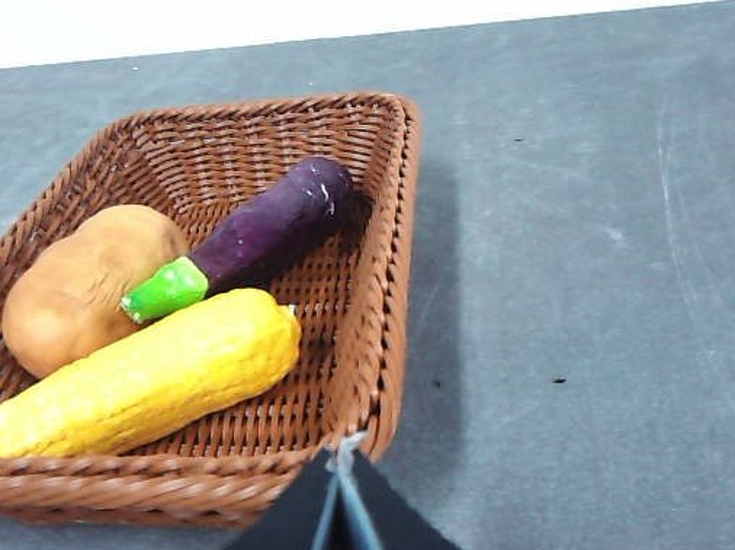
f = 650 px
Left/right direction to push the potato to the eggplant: right.
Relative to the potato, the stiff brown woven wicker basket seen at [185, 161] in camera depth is farther.
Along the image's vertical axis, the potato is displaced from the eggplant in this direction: down.
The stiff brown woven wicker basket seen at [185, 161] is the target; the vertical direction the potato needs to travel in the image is up.
